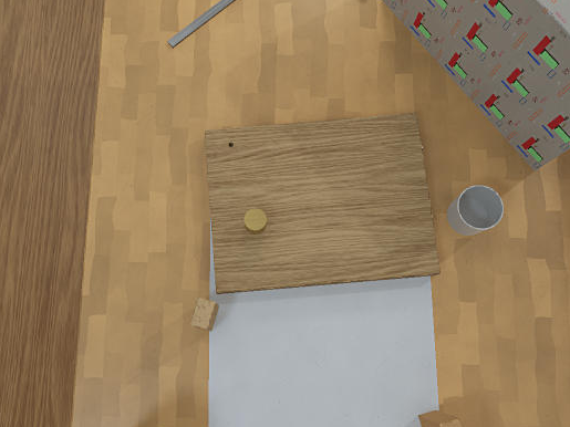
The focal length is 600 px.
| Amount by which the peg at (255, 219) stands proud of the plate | 2.1 cm |
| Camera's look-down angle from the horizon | 77° |
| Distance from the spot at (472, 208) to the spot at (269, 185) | 20.2 cm |
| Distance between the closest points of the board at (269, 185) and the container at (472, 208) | 1.9 cm |
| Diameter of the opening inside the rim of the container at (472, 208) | 4.0 cm |
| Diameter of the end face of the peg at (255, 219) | 2.1 cm |
